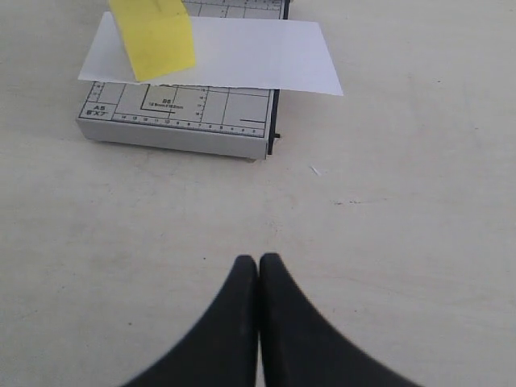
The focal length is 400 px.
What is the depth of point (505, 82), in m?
0.452
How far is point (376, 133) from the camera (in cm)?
41.1
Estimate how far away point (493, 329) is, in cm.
31.1
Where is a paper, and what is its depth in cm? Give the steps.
Pixel: (155, 27)
Endpoints: (123, 41), (189, 22)
Size in the image = √((189 − 123)² + (41 − 22)²) = 69 px
Real size ≈ 6.1 cm
Distance = focal length × real size / size in the image = 400 × 6.1 / 69 = 35.4 cm
